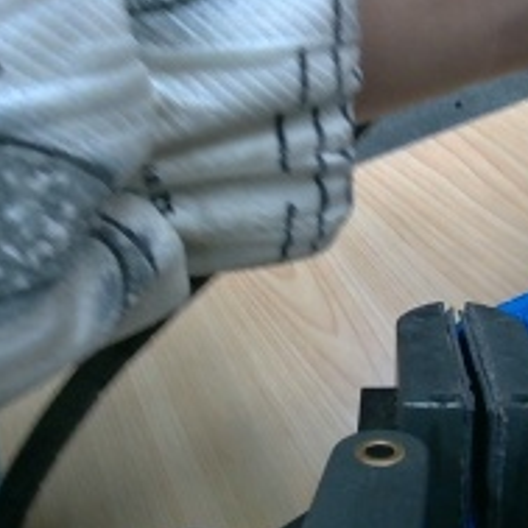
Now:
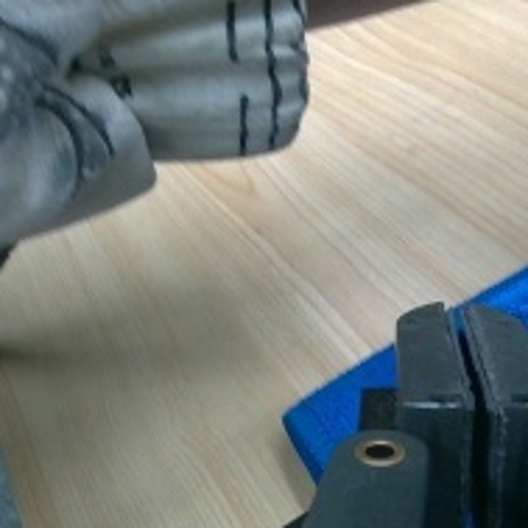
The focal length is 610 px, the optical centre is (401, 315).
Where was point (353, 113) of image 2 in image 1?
[491, 288]
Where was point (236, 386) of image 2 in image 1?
out of view
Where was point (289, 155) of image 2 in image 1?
hidden
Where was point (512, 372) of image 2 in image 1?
on the gripper
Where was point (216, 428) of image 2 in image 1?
out of view
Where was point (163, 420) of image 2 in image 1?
out of view
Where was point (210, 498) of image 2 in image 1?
out of view
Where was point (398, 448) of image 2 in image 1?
on the gripper
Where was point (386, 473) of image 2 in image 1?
on the gripper
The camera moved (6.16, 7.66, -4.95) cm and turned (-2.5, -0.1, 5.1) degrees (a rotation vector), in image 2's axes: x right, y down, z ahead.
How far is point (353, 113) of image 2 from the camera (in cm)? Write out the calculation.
In image 1: (491, 288)
Lens distortion: small
Corrected for the turn = (491, 288) rotated by (2.5, 0.1, -5.1) degrees = (488, 253)
Parallax in y = 253 - 113 = 140 px
Pixels from centre = 253 - 315 = -62 px
Depth = (focal length × move down - pixels from centre × move ahead) / parallax = (610 × 7.66 - (-62) × (-4.95)) / 140 = (4672.6 - 306.9) / 140 = 4365.7 / 140 = 31.2 cm
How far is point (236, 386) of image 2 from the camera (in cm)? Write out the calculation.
In image 1: out of view, so can't triangulate
Depth ≈ 20.7 cm
